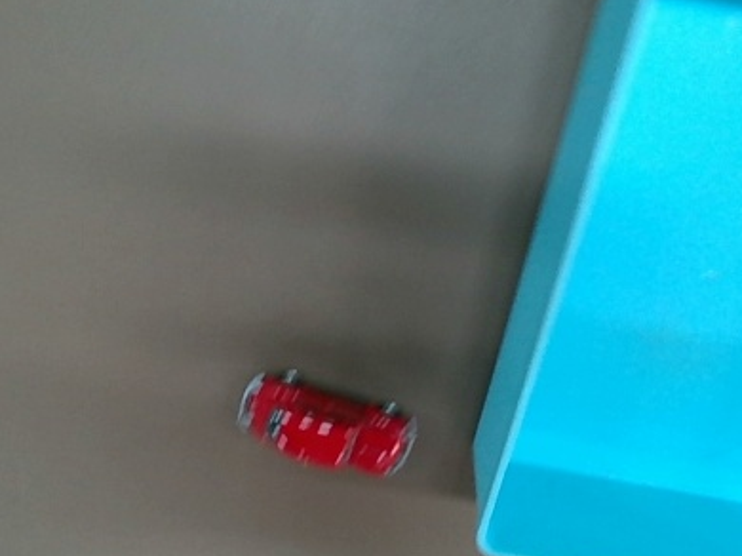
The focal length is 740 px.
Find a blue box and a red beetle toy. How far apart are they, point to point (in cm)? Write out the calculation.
Blue box: pixel (695, 425), depth ≈ 48.6 cm
Red beetle toy: pixel (314, 425), depth ≈ 45.7 cm
Offset across the image ≈ 25.3 cm
Depth offset = 48.6 - 45.7 = 2.9 cm
Total distance = sqrt(offset across the image^2 + depth offset^2) = sqrt(25.3^2 + 2.9^2) = 25.5 cm
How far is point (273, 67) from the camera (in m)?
0.418
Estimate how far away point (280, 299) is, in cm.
47.3
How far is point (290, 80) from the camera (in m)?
0.421
